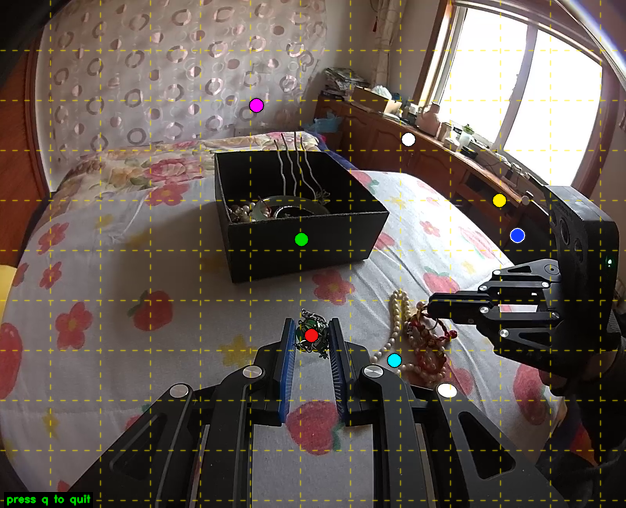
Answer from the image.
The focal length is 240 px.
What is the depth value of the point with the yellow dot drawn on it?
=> about 96.9 centimeters
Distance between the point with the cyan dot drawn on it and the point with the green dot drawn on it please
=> about 11.1 centimeters
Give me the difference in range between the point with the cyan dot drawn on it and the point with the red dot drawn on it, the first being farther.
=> about 3.7 centimeters
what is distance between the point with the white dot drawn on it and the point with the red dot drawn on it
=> about 155.4 centimeters
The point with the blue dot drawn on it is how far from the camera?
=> about 58.7 centimeters
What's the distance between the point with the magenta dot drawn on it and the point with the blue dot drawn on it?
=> about 197.0 centimeters
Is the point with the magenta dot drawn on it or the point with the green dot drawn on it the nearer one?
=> the point with the green dot drawn on it
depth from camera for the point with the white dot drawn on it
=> about 128.6 centimeters
